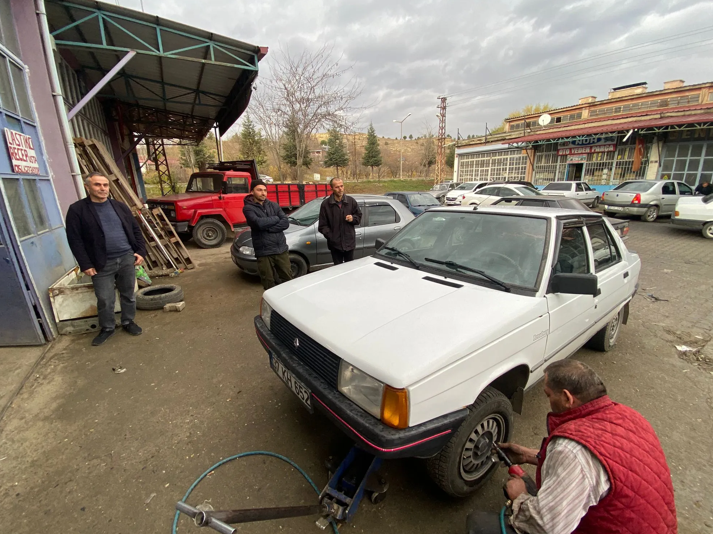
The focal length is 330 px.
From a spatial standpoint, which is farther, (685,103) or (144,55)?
(685,103)

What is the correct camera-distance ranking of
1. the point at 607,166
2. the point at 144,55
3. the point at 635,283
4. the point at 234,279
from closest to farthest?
the point at 635,283, the point at 234,279, the point at 144,55, the point at 607,166

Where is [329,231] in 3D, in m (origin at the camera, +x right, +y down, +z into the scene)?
(-0.38, -0.51, 4.83)

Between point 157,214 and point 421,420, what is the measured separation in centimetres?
772

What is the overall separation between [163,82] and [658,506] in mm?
12135

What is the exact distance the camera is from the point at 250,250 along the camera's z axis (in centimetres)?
561

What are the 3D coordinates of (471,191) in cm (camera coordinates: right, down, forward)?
(551, -361, 1575)

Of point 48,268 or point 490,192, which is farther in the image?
point 490,192

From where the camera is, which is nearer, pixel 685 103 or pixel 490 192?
pixel 490 192

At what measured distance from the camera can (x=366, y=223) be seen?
591 cm

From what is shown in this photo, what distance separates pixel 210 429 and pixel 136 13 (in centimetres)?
698

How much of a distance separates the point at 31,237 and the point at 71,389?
1.98 meters

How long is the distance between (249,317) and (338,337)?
3010mm

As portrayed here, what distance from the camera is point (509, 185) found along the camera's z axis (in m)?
13.8

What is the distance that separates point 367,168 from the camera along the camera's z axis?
4562cm

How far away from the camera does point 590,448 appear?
1122 millimetres

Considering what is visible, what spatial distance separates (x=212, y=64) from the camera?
7.28 meters

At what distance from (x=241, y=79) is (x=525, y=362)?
9.86m

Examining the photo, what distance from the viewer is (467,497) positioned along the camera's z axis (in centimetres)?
201

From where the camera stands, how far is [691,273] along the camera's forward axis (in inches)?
245

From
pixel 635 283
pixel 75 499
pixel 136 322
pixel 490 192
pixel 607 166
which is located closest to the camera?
pixel 75 499

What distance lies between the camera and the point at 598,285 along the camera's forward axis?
2.73m

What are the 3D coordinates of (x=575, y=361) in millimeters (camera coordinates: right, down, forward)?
(887, 382, 1324)
